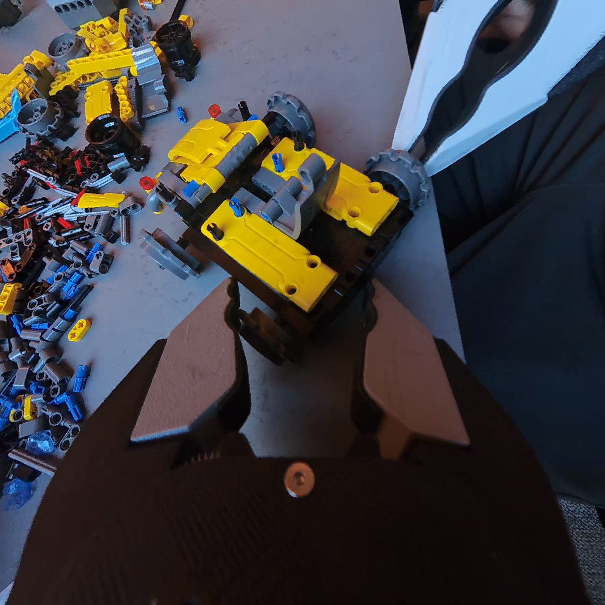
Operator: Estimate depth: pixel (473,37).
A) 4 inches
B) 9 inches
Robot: A
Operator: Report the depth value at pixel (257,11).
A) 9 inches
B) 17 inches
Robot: A
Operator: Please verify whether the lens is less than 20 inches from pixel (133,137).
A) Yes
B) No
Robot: A
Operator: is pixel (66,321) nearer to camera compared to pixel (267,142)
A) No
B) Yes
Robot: A
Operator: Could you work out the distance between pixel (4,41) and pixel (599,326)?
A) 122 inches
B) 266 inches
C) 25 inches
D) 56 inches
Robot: C
